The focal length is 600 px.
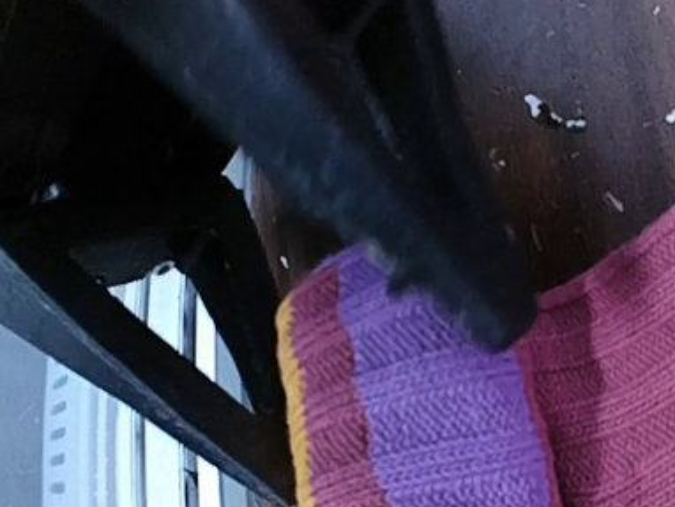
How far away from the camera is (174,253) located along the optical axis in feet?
0.426

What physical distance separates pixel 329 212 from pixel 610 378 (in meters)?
0.054

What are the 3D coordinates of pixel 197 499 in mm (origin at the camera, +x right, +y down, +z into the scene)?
(-43, 70, 164)

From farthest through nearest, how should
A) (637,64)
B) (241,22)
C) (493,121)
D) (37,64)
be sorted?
(493,121), (637,64), (37,64), (241,22)

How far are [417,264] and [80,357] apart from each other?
63mm

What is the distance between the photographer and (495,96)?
13.3 cm

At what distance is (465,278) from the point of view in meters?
0.068

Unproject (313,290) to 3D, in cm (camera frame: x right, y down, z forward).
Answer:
(-0.4, 0.6, 9.3)

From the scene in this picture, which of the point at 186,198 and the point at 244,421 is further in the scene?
the point at 186,198

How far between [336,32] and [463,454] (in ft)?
0.234

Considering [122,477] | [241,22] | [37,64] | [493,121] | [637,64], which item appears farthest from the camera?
[122,477]

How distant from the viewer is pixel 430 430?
0.252 feet

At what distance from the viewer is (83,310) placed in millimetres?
98

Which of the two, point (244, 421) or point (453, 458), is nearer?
point (453, 458)

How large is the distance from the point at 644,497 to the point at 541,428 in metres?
0.021

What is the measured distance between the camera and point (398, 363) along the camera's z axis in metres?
0.082

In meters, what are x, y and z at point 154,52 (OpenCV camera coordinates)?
(-0.022, -0.024, 0.067)

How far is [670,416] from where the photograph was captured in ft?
0.257

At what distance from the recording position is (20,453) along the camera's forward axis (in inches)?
10.07

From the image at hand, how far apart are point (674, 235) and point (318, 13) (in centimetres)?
6.9

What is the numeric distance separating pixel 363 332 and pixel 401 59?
0.044 metres

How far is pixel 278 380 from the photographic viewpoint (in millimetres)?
114

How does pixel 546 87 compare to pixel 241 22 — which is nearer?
pixel 241 22
